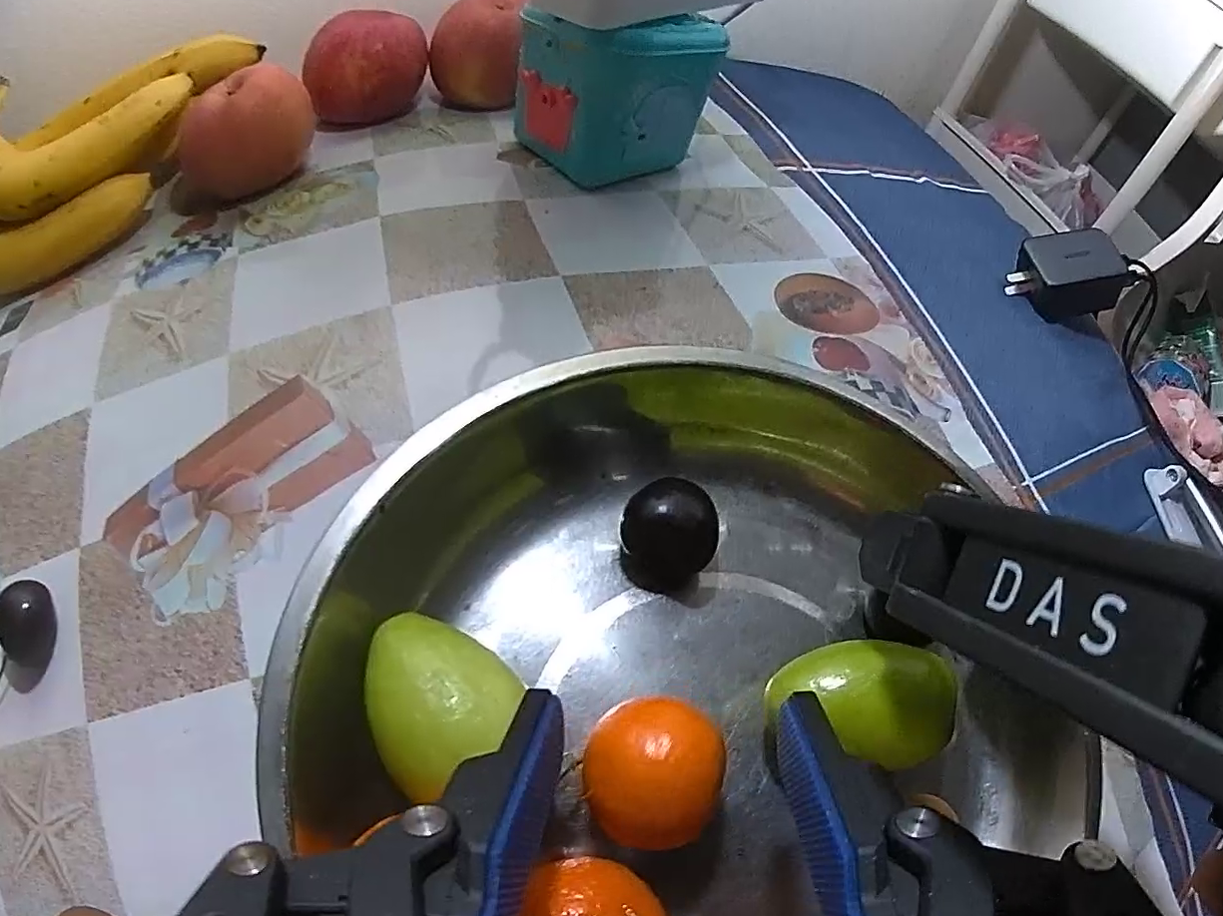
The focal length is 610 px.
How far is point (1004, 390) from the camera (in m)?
0.263
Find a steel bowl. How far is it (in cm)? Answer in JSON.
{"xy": [494, 441], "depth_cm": 16.0}
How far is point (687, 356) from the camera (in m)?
0.178
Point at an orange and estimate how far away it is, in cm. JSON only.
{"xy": [654, 770], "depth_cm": 12.0}
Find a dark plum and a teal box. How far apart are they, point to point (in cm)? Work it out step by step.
Dark plum: at (669, 533), depth: about 16.8 cm
Teal box: at (619, 102), depth: about 21.3 cm
Gap across the image: about 18.8 cm
Depth gap = 21.3 - 16.8 = 4.5 cm
Total distance = sqrt(gap across the image^2 + depth gap^2) = sqrt(18.8^2 + 4.5^2) = 19.3 cm
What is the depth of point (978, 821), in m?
0.166
